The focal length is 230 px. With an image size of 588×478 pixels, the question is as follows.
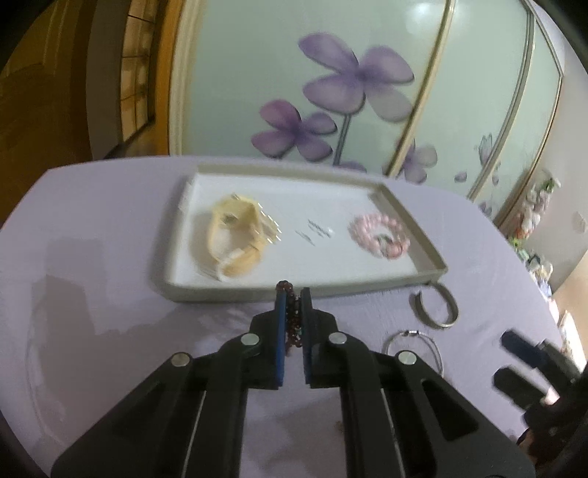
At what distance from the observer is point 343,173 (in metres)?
0.405

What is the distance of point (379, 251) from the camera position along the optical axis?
0.258 metres

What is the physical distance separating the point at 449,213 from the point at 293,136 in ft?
1.688

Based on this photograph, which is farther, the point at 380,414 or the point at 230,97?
the point at 230,97

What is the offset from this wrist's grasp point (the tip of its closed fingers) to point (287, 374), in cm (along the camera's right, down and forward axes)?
(-0.4, 6.2, 1.1)

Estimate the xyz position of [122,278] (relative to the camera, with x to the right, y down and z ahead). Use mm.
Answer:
(-154, 35, 158)

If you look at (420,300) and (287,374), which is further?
(420,300)

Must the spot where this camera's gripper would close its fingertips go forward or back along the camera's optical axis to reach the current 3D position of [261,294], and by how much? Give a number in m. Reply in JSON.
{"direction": "forward", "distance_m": 0.040}

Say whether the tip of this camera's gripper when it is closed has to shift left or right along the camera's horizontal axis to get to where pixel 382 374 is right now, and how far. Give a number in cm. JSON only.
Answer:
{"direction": "right", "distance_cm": 3.2}

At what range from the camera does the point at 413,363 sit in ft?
0.201

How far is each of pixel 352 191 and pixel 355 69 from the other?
19.66 inches

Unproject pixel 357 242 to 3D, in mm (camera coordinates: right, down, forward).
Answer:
(77, 3, 264)

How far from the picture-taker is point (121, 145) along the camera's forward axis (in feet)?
5.833

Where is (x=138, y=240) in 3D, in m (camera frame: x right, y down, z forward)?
(-0.159, 0.001, 0.193)

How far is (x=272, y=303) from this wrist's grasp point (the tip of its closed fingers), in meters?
0.058

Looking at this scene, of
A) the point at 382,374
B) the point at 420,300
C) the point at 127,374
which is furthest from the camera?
the point at 420,300

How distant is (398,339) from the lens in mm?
178

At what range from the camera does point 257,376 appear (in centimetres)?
6.5

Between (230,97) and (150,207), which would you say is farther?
(230,97)

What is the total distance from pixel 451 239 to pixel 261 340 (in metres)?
0.393

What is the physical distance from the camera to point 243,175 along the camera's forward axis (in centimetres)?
29.3

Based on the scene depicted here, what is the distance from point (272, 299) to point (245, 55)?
0.632m

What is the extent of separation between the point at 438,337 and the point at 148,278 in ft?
0.946

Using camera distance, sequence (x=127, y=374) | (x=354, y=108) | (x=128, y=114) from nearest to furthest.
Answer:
(x=127, y=374), (x=354, y=108), (x=128, y=114)

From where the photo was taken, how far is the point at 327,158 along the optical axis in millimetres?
761

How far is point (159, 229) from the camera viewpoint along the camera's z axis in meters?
0.209

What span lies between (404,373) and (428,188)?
56.7 cm
